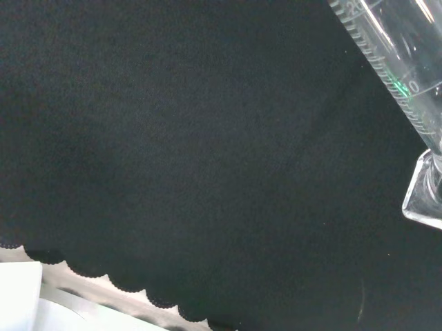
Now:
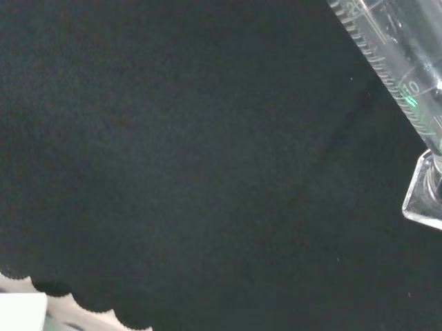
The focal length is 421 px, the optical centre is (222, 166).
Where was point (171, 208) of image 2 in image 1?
[164, 179]
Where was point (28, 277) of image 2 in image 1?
[21, 246]
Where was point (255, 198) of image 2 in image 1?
[247, 169]
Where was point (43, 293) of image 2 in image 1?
[38, 261]
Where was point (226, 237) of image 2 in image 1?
[217, 206]
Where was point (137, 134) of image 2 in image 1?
[129, 106]
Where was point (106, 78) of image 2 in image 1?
[97, 48]
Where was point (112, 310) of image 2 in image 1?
[106, 275]
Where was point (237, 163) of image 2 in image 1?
[229, 135]
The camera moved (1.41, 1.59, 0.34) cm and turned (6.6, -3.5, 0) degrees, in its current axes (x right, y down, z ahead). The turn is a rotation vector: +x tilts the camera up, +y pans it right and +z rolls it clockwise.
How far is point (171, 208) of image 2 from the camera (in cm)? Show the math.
Same point in image 1: (164, 179)
Lens distortion: small
Without the rotation = (164, 179) rotated by (-6.6, 3.5, 0) degrees = (190, 228)
Shift in y = 228 - 208 = 20 px
Pixels from centre = 228 - 166 = 62 px
Depth = (focal length * move down - pixels from centre * move ahead) / shift = (421 * 1.59 - 62 * 0.34) / 20 = (669.39 - 21.08) / 20 = 648.31 / 20 = 32.4 cm
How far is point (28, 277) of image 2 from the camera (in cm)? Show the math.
Same point in image 1: (21, 246)
Lens distortion: small
Without the rotation = (21, 246) rotated by (-6.6, 3.5, 0) degrees = (47, 295)
Shift in x = 47 - 28 = 19 px
Pixels from centre = 47 - 222 = -175 px
Depth = (focal length * move right - pixels from centre * move ahead) / shift = (421 * 1.41 - (-175) * 0.34) / 19 = (593.61 - (-59.5)) / 19 = 653.11 / 19 = 34.4 cm
